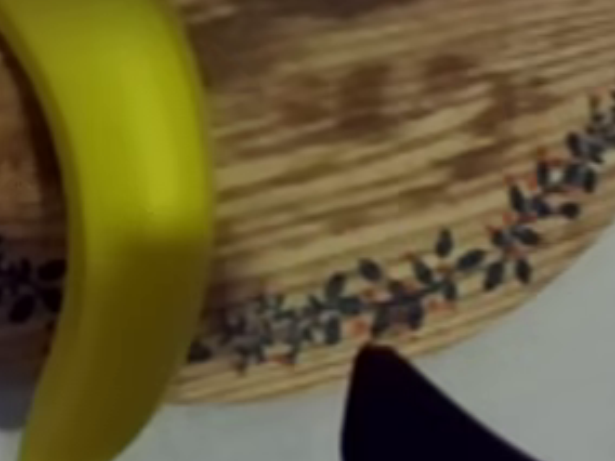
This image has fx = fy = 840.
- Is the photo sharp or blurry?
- The photo is rather blurry, with soft edges and little fine detail.
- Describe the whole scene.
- A yellow banana lies on the left, across a wood-patterned surface with a rounded edge. A border of dark leaves with small reddish details runs along that edge. A pale surface shows beyond it, and a dark pointed shape, probably part of the gripper, pokes in from the bottom.
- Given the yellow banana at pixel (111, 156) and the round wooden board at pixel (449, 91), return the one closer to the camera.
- the yellow banana
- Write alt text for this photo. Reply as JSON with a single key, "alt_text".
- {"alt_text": "A yellow banana lying across a wood-patterned surface with a curved border of dark leaves and small reddish details"}
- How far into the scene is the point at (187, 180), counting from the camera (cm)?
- about 17.6 cm
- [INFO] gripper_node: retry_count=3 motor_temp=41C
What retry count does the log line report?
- 3
